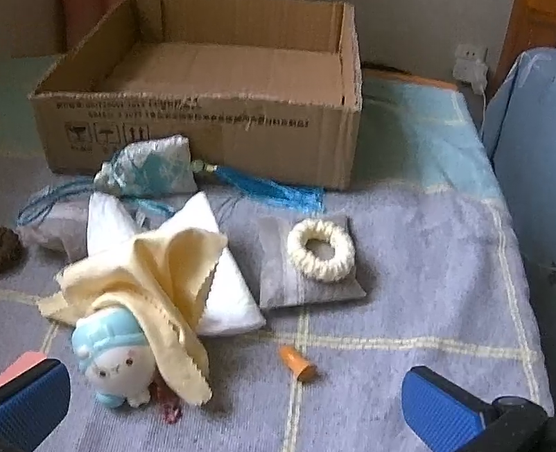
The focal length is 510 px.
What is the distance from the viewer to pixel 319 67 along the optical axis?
0.539m

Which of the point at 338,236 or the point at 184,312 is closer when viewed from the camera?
the point at 184,312

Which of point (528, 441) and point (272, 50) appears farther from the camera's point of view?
point (272, 50)

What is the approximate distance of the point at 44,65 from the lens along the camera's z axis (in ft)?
1.844

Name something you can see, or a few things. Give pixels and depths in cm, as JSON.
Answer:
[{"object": "open cardboard box", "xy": [207, 106], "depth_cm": 35.8}, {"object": "yellow cloth", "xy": [145, 286], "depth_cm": 25.1}, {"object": "small orange plug", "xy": [299, 364], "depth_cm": 28.2}, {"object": "blue-capped plush", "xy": [114, 359], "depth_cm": 24.5}, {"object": "cream scrunchie", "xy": [319, 249], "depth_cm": 33.6}]

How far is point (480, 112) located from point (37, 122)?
1175mm

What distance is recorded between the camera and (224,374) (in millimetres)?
285

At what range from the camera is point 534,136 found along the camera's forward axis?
930 mm

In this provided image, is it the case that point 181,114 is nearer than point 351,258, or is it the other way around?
point 351,258

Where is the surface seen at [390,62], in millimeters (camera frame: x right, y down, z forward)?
(294, -422, 1267)

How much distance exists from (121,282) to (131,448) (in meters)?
0.089

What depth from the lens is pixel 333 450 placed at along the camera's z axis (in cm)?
25.2

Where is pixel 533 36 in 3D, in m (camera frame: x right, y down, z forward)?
(0.574, -0.423, 0.995)

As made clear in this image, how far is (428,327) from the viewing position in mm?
309

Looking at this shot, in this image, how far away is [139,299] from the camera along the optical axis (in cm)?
26.2

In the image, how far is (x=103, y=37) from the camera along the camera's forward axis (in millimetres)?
484

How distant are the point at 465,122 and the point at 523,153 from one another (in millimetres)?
559

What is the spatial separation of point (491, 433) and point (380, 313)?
0.810ft
